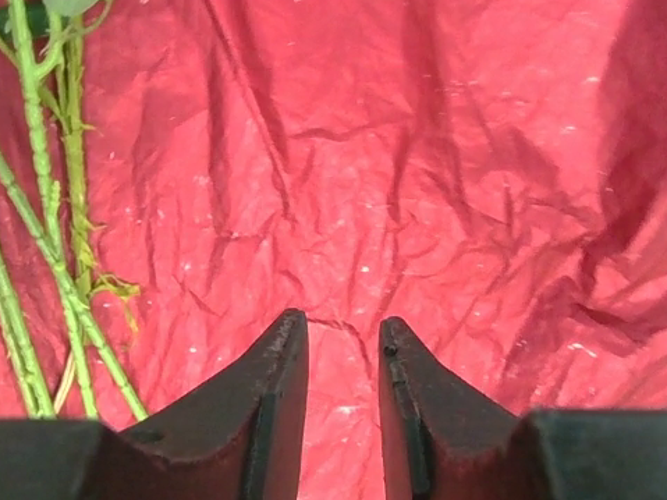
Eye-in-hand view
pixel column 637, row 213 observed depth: 31.2 cm.
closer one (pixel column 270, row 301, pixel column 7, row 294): Pixel column 7, row 294.
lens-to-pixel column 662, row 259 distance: 32.6 cm.
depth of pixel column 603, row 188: 32.0 cm.
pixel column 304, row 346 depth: 13.2 cm.
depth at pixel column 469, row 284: 33.0 cm.
